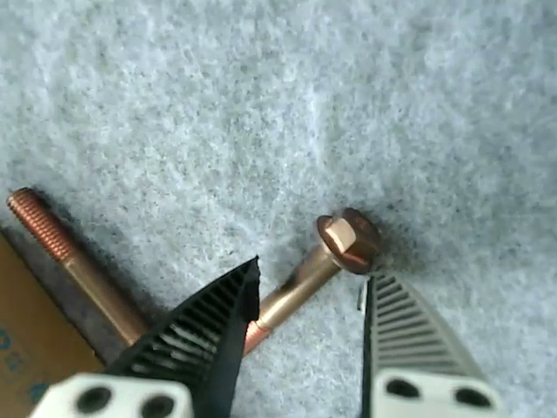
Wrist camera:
Query: From the viewpoint of this shot, is the copper bolt at [326, 257] under 50mm away? (Y/N)
Result: N
Query: How far off is point [89, 387] from whoever took this picture (mm)? Answer in a sentence.
Result: Point [89, 387] sits about 75mm away.
Query: Depth to the counter at [262, 86], please. Report lengths in mm. Answer in a sentence.
Result: It's 106mm away.
Query: Point [300, 72] or point [532, 381], which one's closer? Answer in a sentence.
Result: Pretty sure it's point [300, 72].
